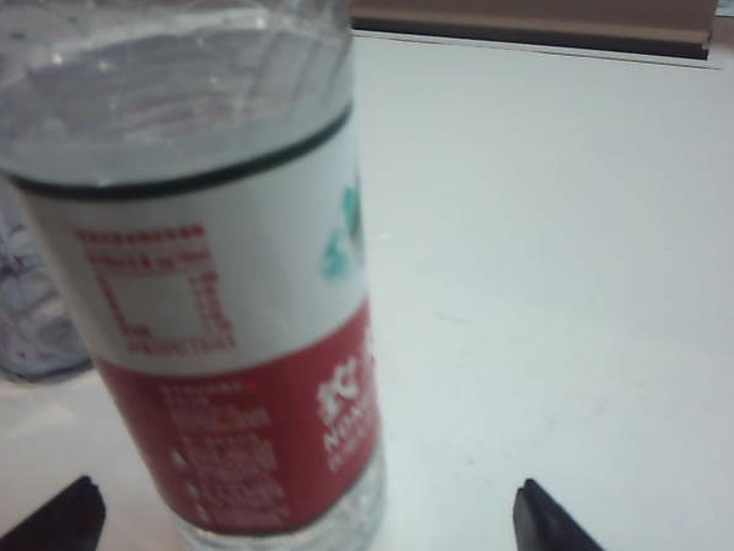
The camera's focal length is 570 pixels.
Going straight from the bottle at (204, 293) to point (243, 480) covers 4.8 centimeters.
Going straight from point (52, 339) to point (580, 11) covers 55.0 centimeters.
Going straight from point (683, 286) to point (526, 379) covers 9.1 centimeters.
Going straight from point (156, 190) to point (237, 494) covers 7.1 centimeters.
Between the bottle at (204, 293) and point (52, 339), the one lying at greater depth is point (52, 339).
